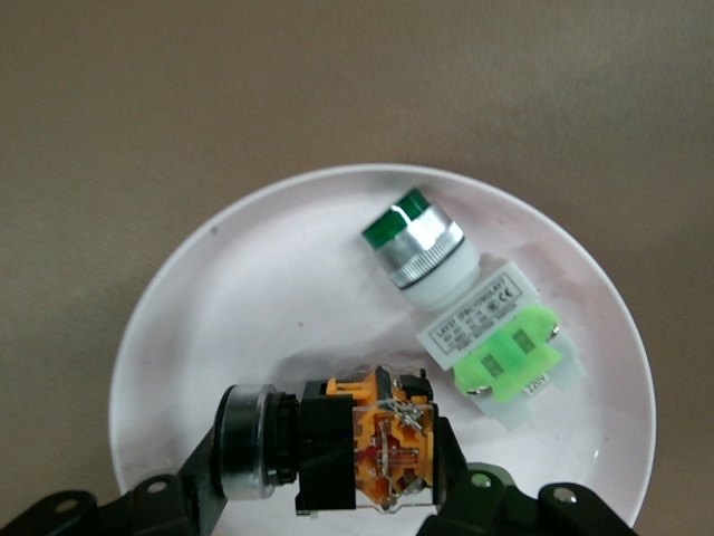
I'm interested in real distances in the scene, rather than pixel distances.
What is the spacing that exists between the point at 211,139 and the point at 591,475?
18.5 centimetres

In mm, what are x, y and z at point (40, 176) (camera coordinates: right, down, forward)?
(-117, -35, 157)

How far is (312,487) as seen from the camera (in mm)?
129

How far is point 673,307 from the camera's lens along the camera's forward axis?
156 mm

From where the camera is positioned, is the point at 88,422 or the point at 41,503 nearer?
the point at 41,503

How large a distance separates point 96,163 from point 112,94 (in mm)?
25

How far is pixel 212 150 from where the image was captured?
154mm

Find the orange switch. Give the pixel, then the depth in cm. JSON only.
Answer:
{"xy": [345, 452], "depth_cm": 12.7}

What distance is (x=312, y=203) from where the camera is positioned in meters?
0.147

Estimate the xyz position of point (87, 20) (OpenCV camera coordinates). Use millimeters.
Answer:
(-95, -88, 149)

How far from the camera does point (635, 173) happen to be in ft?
0.491

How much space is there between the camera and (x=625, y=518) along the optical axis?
0.148 metres

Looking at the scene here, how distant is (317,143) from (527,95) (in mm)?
74

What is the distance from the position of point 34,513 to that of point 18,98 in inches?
5.41

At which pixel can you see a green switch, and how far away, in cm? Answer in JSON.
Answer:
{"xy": [469, 302], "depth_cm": 12.9}

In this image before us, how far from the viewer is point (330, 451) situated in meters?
0.128

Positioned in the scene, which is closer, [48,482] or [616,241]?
[616,241]

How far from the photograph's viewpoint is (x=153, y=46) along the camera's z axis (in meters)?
0.149
